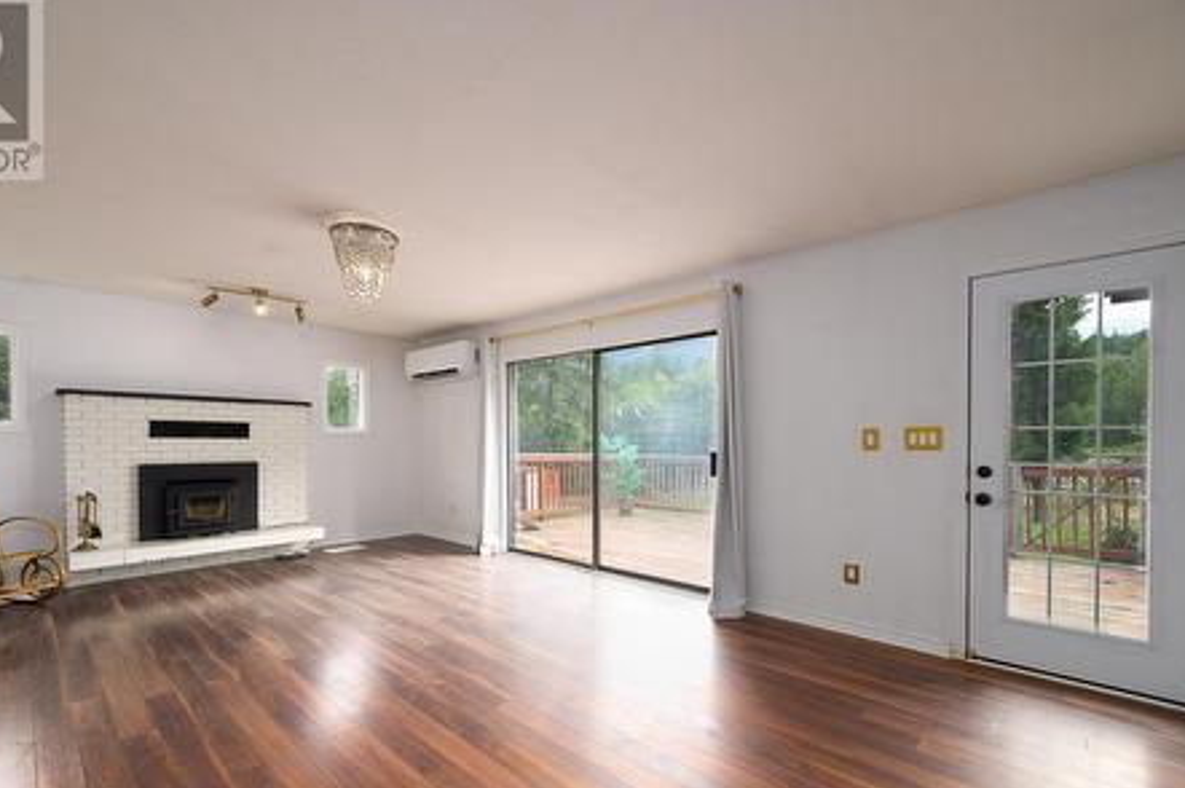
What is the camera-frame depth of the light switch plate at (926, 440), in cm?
297.7
